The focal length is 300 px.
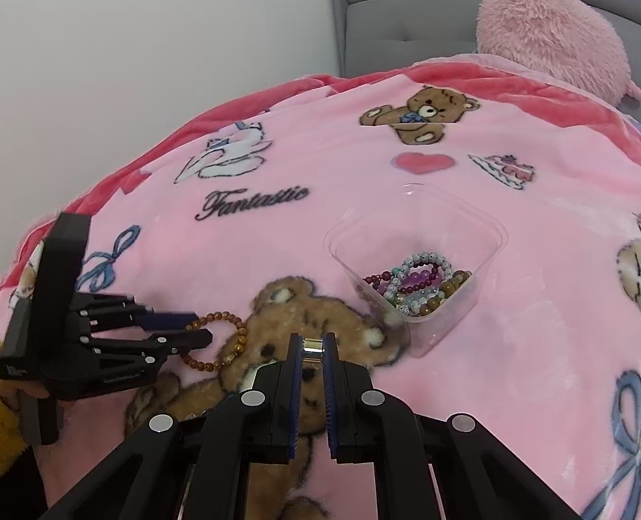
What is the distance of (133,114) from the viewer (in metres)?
0.67

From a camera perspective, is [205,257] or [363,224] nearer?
[363,224]

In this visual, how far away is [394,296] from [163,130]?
0.86 metres

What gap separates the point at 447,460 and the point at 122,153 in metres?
0.96

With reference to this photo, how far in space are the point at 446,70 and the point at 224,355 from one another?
64.6 centimetres

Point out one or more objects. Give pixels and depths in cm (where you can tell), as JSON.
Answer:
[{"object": "fluffy pink plush pillow", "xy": [547, 33]}, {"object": "grey tufted headboard", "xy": [402, 10]}, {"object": "gold ring", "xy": [312, 345]}, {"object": "clear container", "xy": [479, 226]}, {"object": "white wall", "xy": [119, 63], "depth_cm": 56.0}, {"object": "pink fleece blanket", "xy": [263, 235], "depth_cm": 32.7}]

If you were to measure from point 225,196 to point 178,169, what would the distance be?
0.712 feet

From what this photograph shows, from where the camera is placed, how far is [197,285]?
0.29 meters

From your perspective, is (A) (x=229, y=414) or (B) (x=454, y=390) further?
(B) (x=454, y=390)

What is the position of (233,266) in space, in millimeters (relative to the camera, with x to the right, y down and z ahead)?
(-90, 7, 301)

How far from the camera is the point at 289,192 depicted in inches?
14.50

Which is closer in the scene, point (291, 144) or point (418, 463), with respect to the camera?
point (418, 463)

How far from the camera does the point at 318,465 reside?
14.7 centimetres

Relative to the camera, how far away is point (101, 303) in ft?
0.69

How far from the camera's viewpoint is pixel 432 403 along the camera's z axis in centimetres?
16.0

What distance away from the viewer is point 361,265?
26.3cm

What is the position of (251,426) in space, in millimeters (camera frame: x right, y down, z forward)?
(-18, 45, 69)

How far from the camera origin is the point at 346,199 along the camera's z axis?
1.093ft
